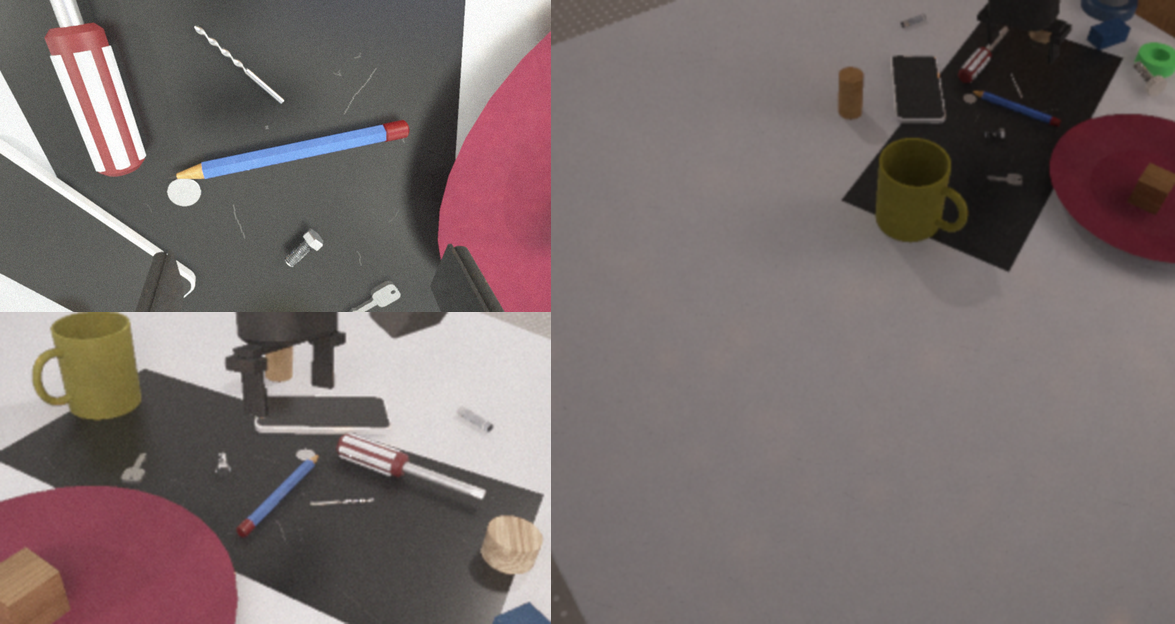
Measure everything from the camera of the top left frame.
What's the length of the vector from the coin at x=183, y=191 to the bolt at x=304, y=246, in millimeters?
~84 mm
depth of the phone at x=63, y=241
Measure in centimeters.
Its depth is about 19.1 cm.
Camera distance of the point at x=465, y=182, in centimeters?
Maybe 20.2 cm.
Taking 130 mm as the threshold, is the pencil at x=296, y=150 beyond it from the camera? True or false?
True.
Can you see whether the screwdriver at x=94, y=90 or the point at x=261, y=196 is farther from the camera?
It's the point at x=261, y=196.
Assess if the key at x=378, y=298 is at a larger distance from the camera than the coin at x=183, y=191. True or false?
True.
